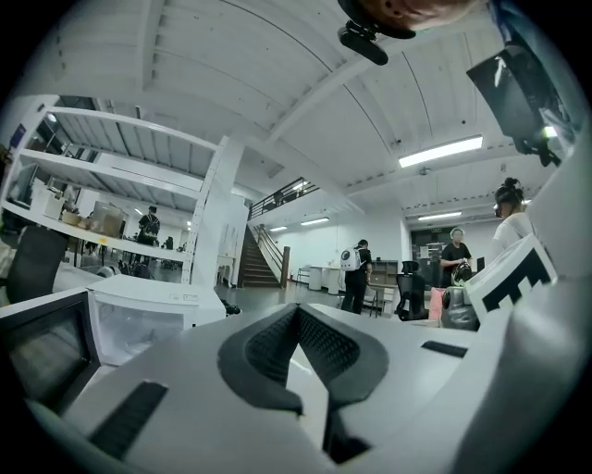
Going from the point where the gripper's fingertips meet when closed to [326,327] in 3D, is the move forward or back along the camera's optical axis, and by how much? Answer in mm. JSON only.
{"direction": "back", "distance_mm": 36}

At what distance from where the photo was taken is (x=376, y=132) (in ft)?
4.999

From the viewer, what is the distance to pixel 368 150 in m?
1.867

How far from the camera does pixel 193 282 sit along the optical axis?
106.8cm

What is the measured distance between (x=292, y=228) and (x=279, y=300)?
10.550 feet

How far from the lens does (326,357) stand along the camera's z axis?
0.069 m

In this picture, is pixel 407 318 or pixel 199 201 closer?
pixel 199 201

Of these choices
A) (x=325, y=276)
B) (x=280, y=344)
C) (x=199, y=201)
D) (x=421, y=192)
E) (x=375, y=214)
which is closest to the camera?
(x=280, y=344)

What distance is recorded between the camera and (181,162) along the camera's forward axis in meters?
1.032

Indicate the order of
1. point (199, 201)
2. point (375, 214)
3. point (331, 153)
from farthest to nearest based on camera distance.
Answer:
1. point (375, 214)
2. point (331, 153)
3. point (199, 201)

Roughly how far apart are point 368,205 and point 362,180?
1245 mm

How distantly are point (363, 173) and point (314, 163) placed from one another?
0.986 metres

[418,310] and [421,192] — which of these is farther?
[421,192]

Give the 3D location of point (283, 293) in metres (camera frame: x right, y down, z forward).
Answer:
(-0.295, 1.366, 3.207)

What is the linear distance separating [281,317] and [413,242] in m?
6.299

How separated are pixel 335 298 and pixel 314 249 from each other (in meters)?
1.824

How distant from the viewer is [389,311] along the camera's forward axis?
255.9 centimetres

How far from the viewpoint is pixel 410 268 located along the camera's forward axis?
63.51 inches

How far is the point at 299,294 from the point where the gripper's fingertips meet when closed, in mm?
3501

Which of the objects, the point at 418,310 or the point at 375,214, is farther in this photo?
the point at 375,214

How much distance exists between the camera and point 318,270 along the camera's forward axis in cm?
417.3

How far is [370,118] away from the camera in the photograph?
1329 mm

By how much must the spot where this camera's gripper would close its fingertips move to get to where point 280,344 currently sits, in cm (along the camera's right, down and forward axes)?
(-1.8, 2.0, -2.9)

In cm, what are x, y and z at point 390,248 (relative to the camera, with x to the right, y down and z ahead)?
(237.8, 29.2, 311.6)

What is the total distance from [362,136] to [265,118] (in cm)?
136.8

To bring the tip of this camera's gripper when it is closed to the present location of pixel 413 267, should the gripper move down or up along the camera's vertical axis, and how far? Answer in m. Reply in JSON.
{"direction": "down", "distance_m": 0.365}

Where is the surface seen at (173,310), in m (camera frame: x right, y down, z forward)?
(-0.342, 0.206, 0.290)
